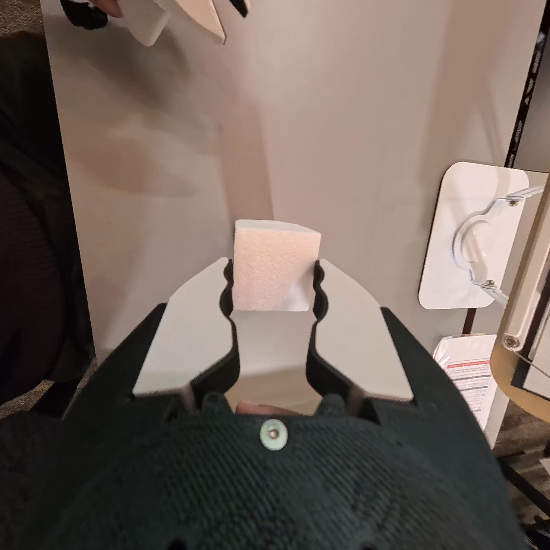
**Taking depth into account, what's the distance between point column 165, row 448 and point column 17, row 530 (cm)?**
Roughly 30.0 cm.

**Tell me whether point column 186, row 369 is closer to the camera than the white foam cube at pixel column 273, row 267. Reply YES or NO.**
YES.

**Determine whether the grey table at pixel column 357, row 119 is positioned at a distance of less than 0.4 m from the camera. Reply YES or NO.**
YES.

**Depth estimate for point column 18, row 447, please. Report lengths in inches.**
Roughly 9.0 in.

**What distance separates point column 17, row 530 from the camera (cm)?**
Roughly 19.3 cm.

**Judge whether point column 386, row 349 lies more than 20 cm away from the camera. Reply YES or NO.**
NO.

